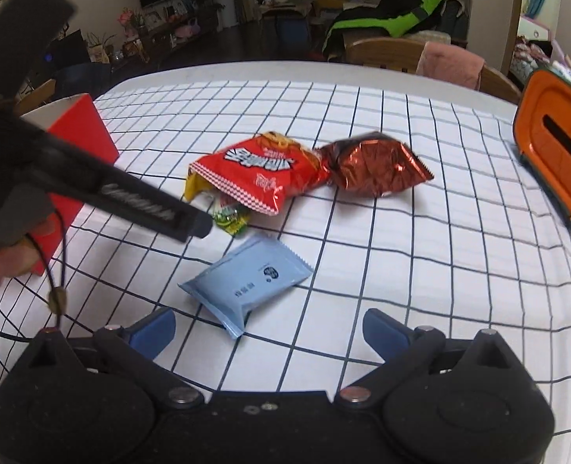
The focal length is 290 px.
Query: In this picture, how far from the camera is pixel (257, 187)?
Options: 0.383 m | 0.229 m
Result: 0.229 m
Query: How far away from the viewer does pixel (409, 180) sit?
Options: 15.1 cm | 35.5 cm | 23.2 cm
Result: 23.2 cm
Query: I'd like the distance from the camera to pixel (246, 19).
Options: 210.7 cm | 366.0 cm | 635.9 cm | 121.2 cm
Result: 366.0 cm
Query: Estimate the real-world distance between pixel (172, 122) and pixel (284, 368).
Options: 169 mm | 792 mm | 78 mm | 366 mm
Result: 366 mm
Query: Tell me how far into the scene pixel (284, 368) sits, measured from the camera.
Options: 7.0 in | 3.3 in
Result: 7.0 in
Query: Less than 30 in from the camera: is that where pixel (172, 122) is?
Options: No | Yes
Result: Yes
